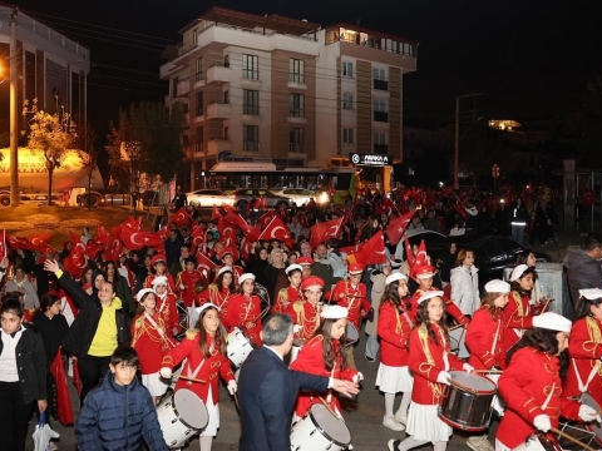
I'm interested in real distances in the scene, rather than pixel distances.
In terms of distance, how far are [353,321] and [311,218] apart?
1343cm

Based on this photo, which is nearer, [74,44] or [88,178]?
[88,178]

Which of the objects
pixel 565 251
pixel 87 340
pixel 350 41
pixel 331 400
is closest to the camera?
pixel 331 400

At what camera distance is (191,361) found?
6449 millimetres

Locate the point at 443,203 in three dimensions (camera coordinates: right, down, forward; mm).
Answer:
(5031, -777, 23848)

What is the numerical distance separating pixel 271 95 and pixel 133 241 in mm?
42100

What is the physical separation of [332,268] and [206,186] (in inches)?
1221

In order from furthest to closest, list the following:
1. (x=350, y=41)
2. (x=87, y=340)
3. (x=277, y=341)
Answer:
(x=350, y=41)
(x=87, y=340)
(x=277, y=341)

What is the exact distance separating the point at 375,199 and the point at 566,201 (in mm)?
7157

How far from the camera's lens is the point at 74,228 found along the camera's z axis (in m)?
26.4

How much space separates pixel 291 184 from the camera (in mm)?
42342

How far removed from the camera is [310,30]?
194ft

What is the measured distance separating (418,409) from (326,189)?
32982mm

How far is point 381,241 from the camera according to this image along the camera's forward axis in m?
11.3

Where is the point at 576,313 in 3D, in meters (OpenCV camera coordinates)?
(2.61, 0.84, 6.43)

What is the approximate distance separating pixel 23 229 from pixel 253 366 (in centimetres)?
2349

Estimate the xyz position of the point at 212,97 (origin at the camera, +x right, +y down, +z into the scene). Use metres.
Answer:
(-7.27, -10.58, 55.03)

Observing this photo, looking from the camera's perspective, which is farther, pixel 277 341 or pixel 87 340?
pixel 87 340

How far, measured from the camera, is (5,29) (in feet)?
174

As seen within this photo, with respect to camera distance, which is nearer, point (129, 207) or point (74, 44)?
point (129, 207)

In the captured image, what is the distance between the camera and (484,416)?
5593mm

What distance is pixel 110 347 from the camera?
7.19 m

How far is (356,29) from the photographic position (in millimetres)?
59418
